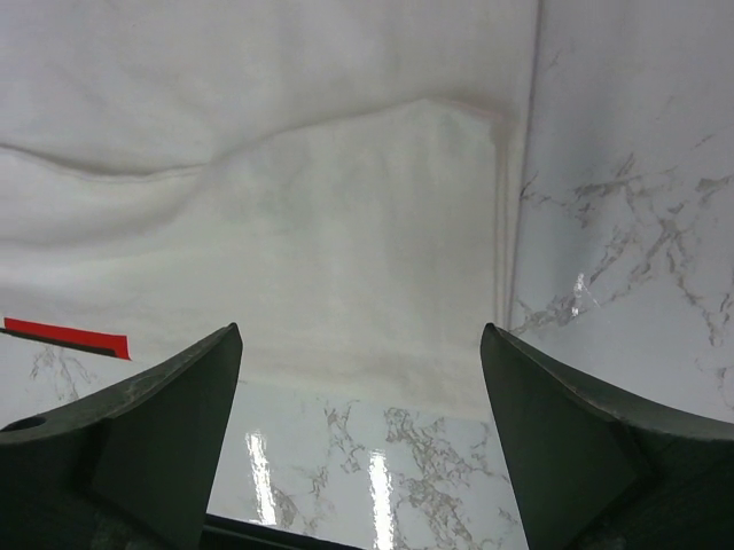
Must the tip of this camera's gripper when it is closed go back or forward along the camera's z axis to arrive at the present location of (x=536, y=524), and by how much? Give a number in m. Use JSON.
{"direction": "back", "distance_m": 0.045}

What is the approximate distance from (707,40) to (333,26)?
14.3 centimetres

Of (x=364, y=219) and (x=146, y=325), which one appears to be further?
(x=146, y=325)

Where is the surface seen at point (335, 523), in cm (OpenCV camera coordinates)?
(-1.8, 15.4, 27.7)

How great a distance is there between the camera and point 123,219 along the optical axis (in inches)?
10.47

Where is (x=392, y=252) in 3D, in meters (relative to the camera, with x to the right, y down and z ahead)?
(0.013, -0.011, 0.216)

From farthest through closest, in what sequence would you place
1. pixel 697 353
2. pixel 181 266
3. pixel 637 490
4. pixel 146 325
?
pixel 146 325 > pixel 181 266 > pixel 697 353 > pixel 637 490

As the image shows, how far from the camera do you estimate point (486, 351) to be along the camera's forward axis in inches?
5.73

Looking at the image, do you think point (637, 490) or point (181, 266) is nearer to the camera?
point (637, 490)

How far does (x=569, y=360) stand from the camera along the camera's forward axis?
0.202 metres

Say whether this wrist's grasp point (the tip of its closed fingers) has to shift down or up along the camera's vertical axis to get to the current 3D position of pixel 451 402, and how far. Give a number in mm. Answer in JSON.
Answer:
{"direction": "down", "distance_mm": 44}

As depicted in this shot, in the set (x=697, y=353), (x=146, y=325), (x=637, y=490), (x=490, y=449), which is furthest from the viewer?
(x=146, y=325)

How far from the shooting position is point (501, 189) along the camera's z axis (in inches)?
7.56

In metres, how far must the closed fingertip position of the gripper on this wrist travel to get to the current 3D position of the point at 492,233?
0.086

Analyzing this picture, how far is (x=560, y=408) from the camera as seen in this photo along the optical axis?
3.56 inches

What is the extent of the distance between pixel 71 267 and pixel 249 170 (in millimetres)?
155

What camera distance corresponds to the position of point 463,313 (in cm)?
21.3

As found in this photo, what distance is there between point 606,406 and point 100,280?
29.7cm

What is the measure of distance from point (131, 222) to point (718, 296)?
0.969ft

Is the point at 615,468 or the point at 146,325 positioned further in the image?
the point at 146,325

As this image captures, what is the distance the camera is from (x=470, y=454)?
0.232 meters

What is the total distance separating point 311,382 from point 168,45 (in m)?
0.192

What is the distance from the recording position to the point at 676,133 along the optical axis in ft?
0.546

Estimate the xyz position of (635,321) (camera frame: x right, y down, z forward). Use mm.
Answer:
(115, 19, 189)

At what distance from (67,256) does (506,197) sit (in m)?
0.274

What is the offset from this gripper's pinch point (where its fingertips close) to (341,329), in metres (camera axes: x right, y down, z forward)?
(-0.011, 0.007, 0.088)

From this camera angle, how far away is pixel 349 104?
20.3cm
